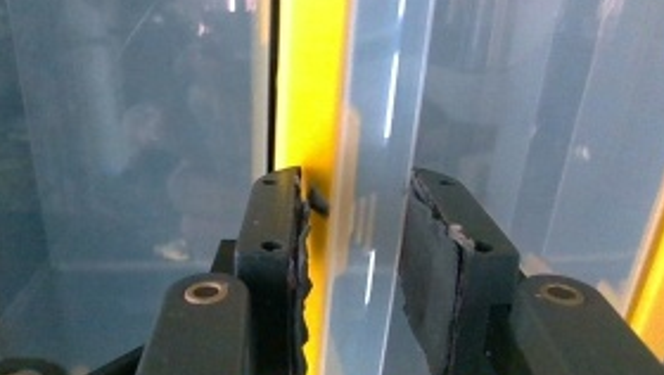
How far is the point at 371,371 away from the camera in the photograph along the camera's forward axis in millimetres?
108

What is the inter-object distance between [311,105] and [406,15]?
0.02 metres

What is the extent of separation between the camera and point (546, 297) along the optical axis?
7.0cm

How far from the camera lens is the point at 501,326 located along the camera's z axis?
7.1 cm

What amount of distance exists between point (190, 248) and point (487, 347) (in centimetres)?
15.7

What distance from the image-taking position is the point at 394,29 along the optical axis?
9.2 centimetres

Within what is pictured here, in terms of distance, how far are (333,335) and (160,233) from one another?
0.407ft

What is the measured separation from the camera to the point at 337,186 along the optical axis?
95 millimetres

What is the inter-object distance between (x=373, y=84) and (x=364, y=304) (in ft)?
0.14

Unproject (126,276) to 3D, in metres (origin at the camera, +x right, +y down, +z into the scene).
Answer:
(-0.085, 0.037, 0.207)

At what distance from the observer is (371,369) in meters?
0.11

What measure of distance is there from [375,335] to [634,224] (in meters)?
0.08

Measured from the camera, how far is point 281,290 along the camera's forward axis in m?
0.07

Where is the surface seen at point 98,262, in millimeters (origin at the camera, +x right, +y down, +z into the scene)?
(-95, 30, 204)

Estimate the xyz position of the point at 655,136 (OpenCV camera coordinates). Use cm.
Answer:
(7.7, -1.2, 12.7)

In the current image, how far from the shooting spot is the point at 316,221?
0.328 ft

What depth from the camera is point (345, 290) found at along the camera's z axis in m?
0.10

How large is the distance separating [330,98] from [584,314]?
0.06 metres
